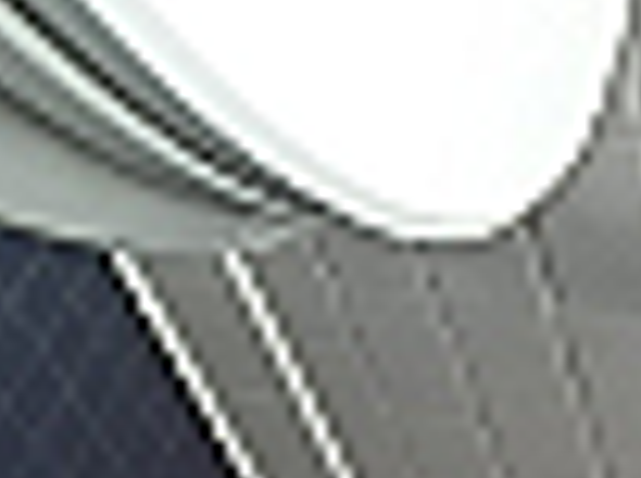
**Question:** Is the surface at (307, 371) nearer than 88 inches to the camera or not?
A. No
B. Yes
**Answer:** B.

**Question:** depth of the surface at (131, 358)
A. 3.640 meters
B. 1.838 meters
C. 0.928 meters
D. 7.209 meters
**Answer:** C.

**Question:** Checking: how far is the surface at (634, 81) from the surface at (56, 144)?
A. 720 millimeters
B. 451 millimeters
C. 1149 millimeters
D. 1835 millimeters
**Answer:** B.

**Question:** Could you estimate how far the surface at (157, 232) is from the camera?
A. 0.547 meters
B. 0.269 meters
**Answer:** B.

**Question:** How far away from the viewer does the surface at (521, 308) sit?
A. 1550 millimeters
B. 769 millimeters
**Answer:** B.

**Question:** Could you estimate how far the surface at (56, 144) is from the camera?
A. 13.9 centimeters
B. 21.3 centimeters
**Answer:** B.

